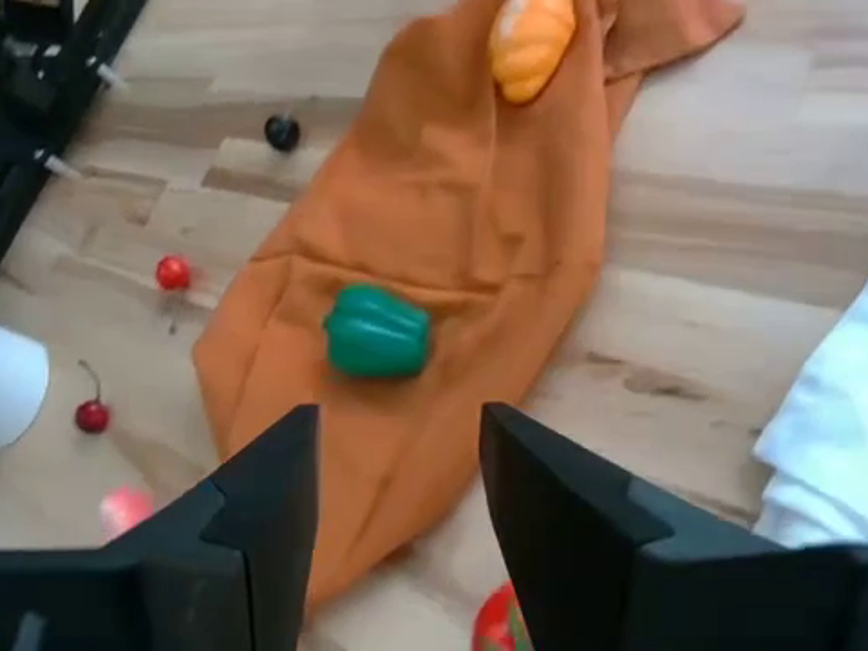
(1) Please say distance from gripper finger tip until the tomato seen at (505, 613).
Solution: 5.7 in
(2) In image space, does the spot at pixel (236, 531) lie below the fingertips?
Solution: yes
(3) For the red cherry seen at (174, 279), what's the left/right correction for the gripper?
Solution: 5.4 in to the left
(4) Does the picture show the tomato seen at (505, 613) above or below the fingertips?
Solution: below
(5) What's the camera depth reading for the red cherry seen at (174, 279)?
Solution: 16.3 in
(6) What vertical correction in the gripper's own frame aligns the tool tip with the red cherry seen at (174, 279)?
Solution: 2.3 in down
